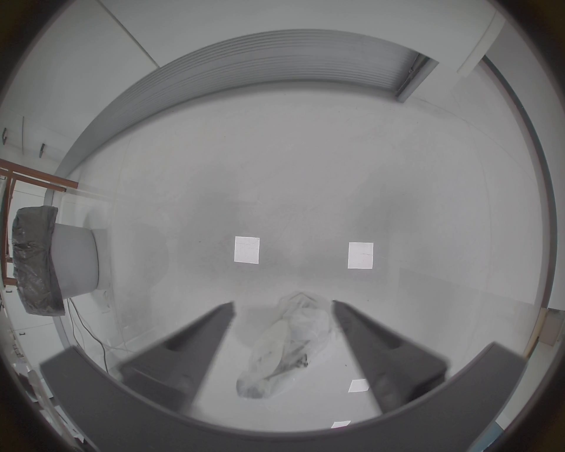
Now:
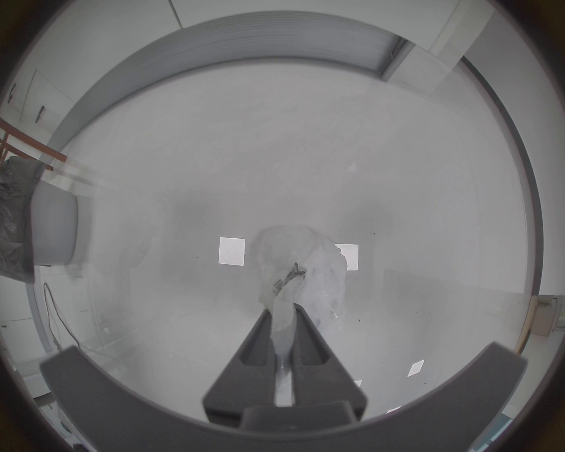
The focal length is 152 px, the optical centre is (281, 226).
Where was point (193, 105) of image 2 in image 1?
[189, 154]
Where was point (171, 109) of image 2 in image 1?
[168, 156]
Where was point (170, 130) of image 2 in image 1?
[170, 184]
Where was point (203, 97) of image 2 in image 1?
[198, 143]
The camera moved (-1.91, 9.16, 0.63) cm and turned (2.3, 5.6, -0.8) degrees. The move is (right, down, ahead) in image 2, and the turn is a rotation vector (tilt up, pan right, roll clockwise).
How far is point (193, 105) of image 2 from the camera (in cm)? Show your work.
Match in image 1: (189, 154)
Lens distortion: too large to triangulate
Estimated depth: about 18.9 cm
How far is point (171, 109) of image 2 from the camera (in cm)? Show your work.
Match in image 1: (168, 156)
Lens distortion: too large to triangulate
Estimated depth: about 19.1 cm
